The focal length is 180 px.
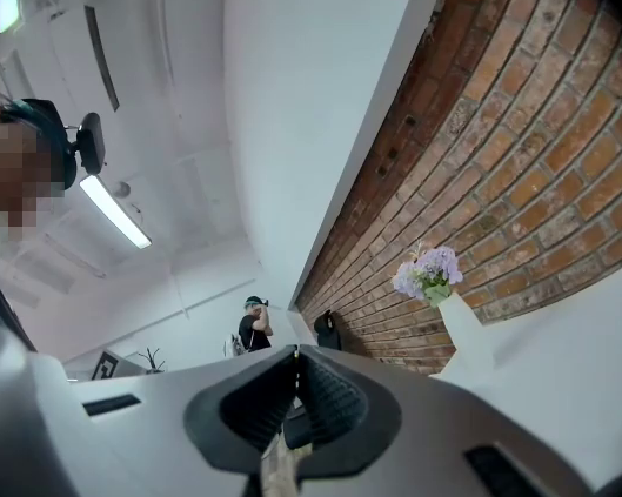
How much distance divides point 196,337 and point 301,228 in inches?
94.33

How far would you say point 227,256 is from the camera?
2902mm

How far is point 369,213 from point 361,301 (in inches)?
21.81

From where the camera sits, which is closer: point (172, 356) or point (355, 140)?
point (355, 140)

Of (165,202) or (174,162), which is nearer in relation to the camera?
(174,162)

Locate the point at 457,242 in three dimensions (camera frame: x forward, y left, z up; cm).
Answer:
(45.9, -44.6, 2.4)

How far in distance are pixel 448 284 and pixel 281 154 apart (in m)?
0.929

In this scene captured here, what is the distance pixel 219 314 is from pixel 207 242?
133.6cm

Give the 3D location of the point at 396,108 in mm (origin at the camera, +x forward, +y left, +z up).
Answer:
(456, -274, 441)

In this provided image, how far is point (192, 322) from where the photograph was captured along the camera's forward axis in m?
2.199

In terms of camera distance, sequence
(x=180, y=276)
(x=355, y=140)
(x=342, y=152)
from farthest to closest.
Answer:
(x=180, y=276), (x=342, y=152), (x=355, y=140)

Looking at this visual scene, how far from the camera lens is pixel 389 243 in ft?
2.324

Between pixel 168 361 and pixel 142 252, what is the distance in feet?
5.850

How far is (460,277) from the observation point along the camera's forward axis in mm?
290

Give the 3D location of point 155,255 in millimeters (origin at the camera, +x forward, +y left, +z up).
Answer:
(2399, 2643, -82)

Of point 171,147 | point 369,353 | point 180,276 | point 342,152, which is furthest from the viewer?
point 180,276

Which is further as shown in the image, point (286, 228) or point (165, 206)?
point (165, 206)

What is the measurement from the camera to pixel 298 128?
684mm

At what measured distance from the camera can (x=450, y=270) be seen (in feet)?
0.976

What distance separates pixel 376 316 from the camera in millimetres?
941

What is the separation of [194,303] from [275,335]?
1372mm

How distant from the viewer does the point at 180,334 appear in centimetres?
206.0

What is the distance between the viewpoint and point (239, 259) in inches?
115.45
